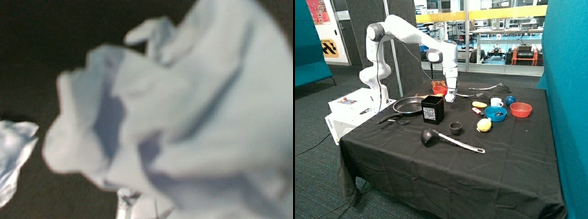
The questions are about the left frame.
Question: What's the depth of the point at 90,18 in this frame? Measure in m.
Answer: About 0.172m.

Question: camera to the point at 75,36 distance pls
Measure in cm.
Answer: About 17.2cm.

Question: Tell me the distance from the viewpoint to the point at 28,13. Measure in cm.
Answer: About 17.3cm.

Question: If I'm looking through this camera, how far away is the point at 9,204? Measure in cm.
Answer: About 17.7cm.

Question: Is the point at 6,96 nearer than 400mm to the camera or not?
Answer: Yep.

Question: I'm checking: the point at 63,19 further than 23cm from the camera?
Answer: Nope.

